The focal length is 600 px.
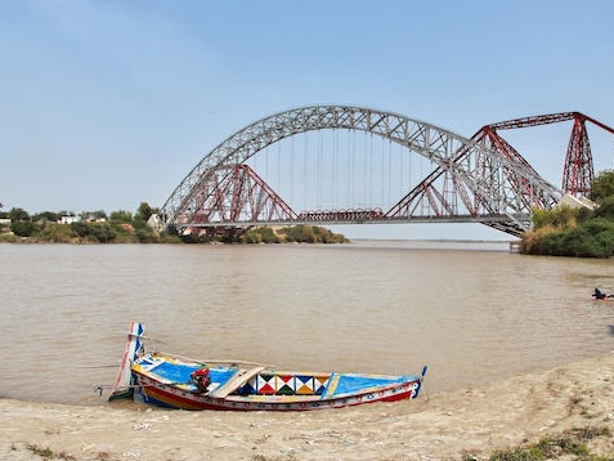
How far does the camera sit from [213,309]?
786 inches

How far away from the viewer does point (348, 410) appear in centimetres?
836

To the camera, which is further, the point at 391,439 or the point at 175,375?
the point at 175,375

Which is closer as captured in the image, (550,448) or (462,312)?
(550,448)

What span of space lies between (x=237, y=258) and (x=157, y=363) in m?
45.8

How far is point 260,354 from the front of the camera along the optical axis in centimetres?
1277

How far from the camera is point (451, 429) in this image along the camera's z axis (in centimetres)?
707

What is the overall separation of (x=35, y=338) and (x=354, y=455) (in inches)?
437

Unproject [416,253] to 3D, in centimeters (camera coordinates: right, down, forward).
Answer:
(1298, 269, 7054)

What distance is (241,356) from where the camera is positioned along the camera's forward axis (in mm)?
12746

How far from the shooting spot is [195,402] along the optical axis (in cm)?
869

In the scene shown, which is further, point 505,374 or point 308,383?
point 505,374

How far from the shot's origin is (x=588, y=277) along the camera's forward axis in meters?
31.2

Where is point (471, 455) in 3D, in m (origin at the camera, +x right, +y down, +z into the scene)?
(1.67, 2.27, 5.99)

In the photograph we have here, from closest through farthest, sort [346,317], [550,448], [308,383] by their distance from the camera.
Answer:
1. [550,448]
2. [308,383]
3. [346,317]

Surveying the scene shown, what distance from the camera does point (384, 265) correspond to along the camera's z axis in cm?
4455

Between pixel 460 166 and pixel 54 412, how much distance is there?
65966mm

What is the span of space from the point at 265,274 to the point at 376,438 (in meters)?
28.4

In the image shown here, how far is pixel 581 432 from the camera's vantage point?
642 cm

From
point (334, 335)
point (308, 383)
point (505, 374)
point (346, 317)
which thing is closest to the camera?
point (308, 383)

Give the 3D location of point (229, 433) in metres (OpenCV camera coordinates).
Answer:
(-0.93, 2.45, 7.17)

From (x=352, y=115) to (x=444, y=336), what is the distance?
201ft

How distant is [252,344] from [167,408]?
16.2ft
